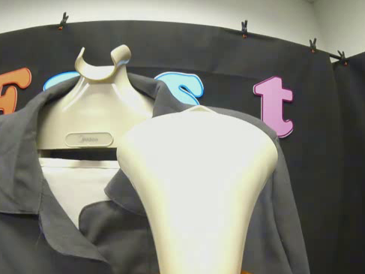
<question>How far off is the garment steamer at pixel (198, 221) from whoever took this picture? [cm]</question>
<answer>Roughly 10.7 centimetres from the viewpoint.</answer>
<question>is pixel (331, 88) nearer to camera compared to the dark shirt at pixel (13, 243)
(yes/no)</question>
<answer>No</answer>
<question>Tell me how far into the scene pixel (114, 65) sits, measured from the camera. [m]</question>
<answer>The depth is 0.269 metres.</answer>
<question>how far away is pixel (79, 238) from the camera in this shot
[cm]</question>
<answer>Close to 19.4 centimetres.</answer>
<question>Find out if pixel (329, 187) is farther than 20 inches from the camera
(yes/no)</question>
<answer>Yes</answer>
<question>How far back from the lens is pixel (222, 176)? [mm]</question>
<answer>It's roughly 117 millimetres from the lens.</answer>
